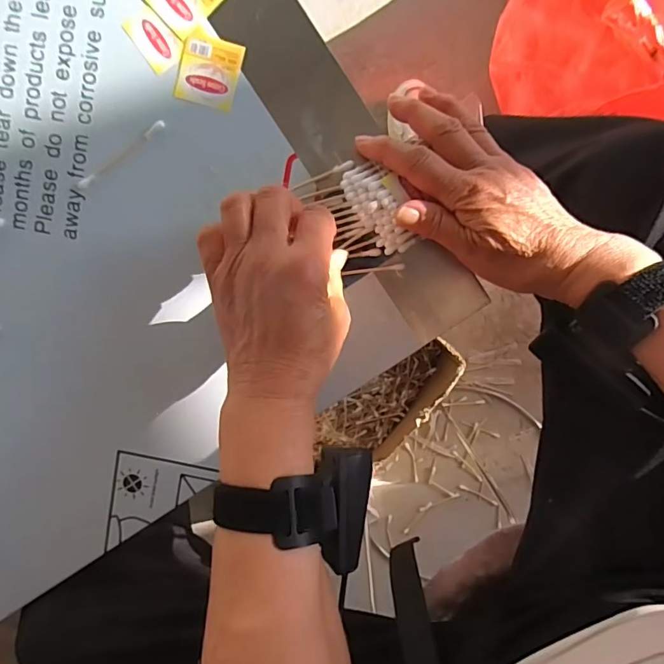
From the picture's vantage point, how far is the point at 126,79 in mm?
321

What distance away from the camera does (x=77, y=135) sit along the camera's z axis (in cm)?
32.7

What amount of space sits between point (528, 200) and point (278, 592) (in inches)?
10.12

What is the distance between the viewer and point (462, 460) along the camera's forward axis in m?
0.804

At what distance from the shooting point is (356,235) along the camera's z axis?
1.065ft

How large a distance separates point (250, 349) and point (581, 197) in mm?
253

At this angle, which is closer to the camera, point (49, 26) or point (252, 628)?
point (252, 628)

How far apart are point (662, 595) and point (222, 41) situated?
1.434 ft

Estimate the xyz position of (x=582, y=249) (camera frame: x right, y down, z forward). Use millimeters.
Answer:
(143, -47, 270)

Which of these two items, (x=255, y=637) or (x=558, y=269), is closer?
(x=255, y=637)

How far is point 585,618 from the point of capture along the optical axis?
271 millimetres

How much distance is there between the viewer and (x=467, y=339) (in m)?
0.786

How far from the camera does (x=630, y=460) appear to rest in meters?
0.299

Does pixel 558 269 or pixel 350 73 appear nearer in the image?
pixel 558 269

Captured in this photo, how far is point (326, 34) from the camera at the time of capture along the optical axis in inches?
29.18

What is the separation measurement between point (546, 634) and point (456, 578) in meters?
0.119

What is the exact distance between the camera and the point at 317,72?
316 mm

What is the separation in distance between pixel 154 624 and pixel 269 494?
223 millimetres

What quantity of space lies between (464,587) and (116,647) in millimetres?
274

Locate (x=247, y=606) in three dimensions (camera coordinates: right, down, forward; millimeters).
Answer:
(-41, 134, 230)

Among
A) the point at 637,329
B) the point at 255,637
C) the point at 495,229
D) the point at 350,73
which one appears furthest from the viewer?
the point at 350,73

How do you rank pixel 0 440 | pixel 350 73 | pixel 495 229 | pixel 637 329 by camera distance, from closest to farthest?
1. pixel 637 329
2. pixel 495 229
3. pixel 0 440
4. pixel 350 73

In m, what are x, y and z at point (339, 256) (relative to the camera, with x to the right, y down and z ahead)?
(0.005, -0.050, 0.314)
